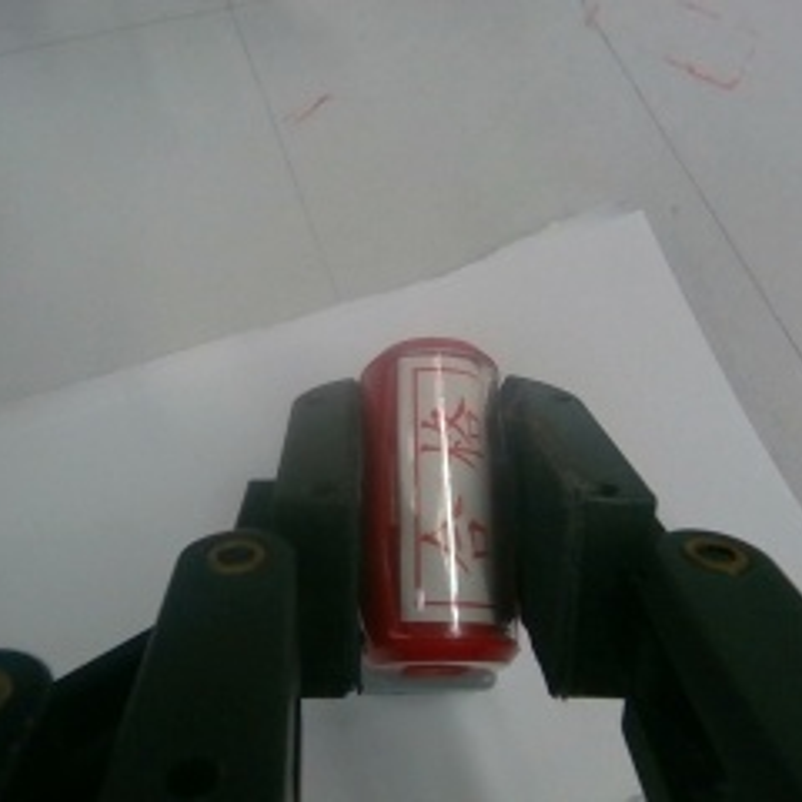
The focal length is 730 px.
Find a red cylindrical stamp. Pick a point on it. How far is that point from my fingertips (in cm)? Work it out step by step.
Where the fingertips would meet: at (423, 442), depth: about 11.2 cm
Red cylindrical stamp: at (439, 606), depth: about 8.3 cm
Ahead = object depth - fingertip depth = 8.3 - 11.2 = -2.9 cm
Right of the fingertips: about -0.1 cm
Down from the fingertips: about 1.7 cm
Total distance = sqrt(ahead^2 + right^2 + down^2) = sqrt((-2.9)^2 + (-0.1)^2 + 1.7^2) = 3.4 cm
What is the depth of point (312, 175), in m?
0.172
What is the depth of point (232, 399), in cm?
14.6
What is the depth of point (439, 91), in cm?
18.3
